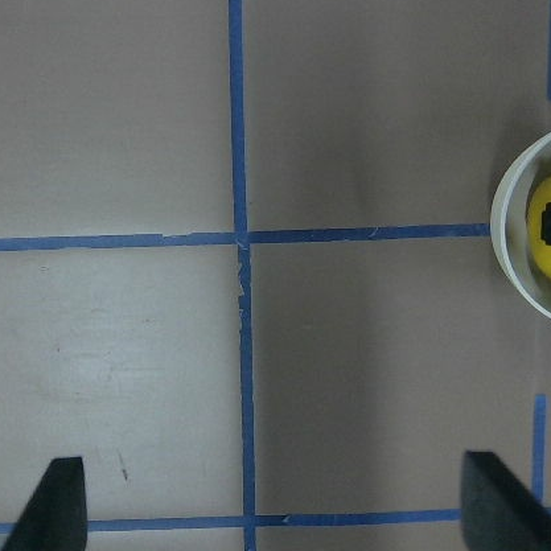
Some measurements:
[INFO] fingertip plane to the bowl near (517, 271): 11.8 in
[INFO] the bowl near (517, 271) horizontal side vs hand: right
